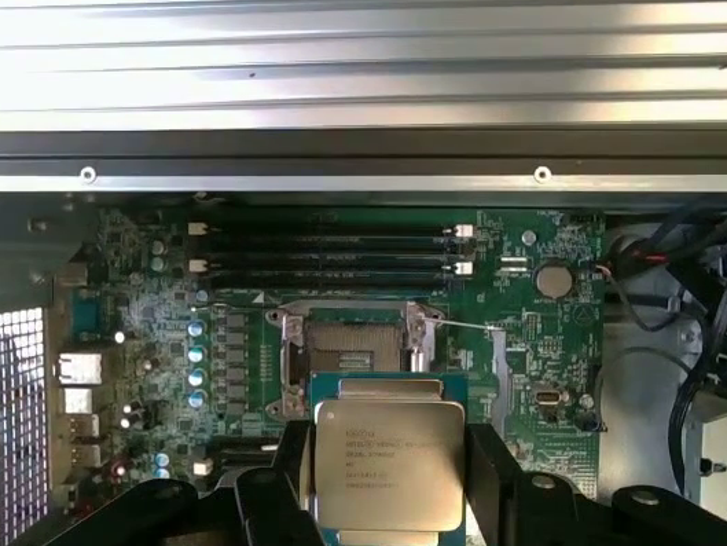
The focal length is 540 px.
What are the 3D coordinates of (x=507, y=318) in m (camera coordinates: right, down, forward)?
(0.084, 0.027, 0.319)

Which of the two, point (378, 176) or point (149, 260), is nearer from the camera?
point (378, 176)

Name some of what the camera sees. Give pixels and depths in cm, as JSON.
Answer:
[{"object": "cpu", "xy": [389, 465], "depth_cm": 13.7}]

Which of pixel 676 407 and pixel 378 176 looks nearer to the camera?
pixel 378 176

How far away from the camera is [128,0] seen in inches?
13.19

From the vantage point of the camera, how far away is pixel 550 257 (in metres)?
0.318

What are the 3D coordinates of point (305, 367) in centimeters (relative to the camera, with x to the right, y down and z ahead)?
(-3.4, 5.6, 31.5)

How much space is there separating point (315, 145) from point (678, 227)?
9.99 inches

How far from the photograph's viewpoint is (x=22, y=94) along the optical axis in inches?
13.13

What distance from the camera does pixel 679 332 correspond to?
1.060 ft

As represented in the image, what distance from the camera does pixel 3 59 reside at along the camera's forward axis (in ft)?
1.096

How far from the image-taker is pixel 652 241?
31.9cm

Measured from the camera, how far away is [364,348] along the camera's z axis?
0.316 metres

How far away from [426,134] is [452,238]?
0.493 ft

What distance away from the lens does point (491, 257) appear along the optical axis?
31.8 centimetres

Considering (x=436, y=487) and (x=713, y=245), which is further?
(x=713, y=245)

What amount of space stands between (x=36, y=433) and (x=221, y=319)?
113mm

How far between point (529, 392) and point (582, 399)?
30 millimetres
